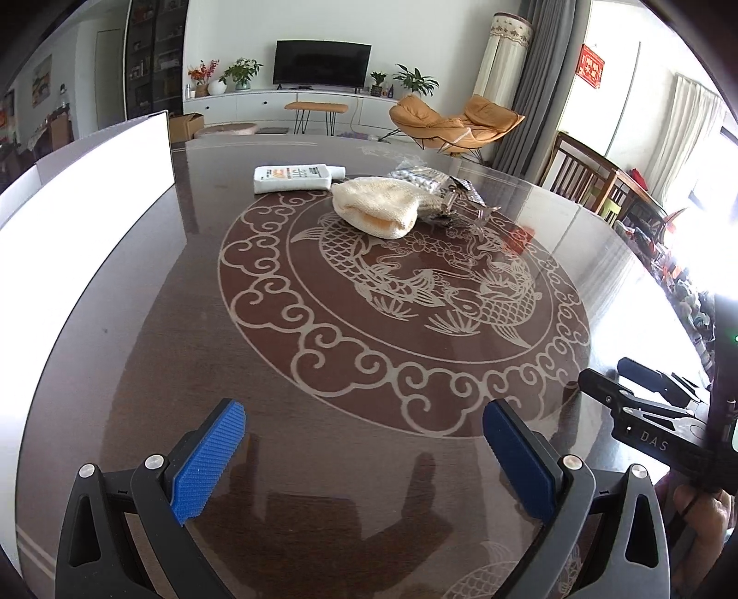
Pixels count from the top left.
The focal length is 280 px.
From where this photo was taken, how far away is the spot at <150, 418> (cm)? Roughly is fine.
Depth: 11cm.
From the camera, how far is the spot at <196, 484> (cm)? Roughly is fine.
7cm.
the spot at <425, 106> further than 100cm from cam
yes
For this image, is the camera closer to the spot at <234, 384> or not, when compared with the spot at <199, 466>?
no
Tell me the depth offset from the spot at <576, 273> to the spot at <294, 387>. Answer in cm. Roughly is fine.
-14cm, approximately.
